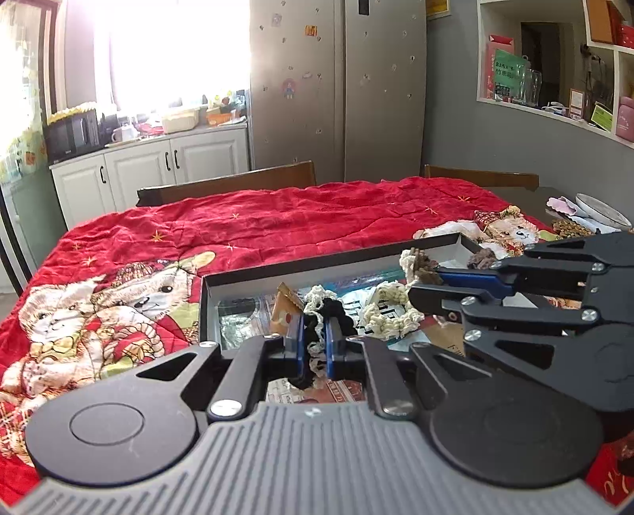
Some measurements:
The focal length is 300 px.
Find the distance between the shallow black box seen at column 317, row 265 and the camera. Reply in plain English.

The shallow black box seen at column 317, row 265 lies at roughly 31.3 cm from the camera.

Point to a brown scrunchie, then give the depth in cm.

column 422, row 262, 18.3 cm

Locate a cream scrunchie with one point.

column 390, row 313

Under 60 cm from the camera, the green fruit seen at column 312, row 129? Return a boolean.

There isn't a green fruit in this view.

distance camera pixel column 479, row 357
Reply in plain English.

The z-distance from the camera to pixel column 479, row 357 is 10.3 cm.

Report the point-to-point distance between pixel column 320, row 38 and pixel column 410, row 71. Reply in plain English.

Pixel column 410, row 71 lies at a distance from pixel column 320, row 38 of about 50.5 cm.

